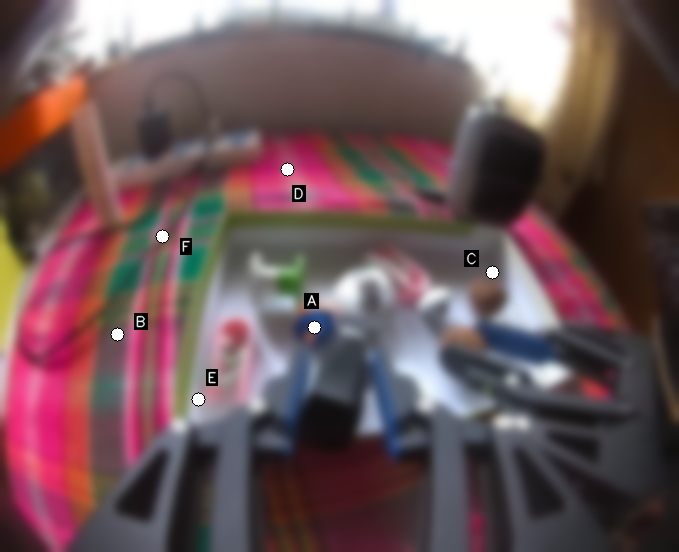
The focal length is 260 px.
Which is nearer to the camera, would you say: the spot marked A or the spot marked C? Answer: spot marked A
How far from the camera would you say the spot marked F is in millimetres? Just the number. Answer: 200
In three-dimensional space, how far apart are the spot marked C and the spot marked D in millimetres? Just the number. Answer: 263
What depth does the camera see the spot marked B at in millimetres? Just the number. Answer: 135
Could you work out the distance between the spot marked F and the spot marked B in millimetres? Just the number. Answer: 105
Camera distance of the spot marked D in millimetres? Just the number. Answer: 301
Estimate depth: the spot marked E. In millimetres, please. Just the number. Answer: 110
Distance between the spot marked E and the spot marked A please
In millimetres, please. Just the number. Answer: 76
